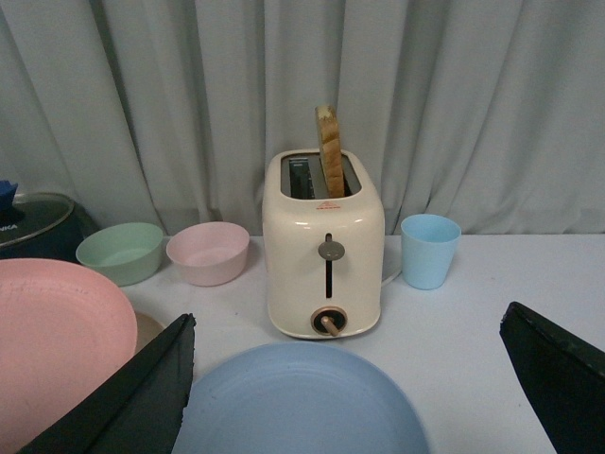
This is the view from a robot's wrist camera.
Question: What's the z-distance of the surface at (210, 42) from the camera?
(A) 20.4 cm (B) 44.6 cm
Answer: B

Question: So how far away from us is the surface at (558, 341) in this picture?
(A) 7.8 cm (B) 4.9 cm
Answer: A

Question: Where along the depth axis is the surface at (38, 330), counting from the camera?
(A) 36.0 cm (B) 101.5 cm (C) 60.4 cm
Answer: A

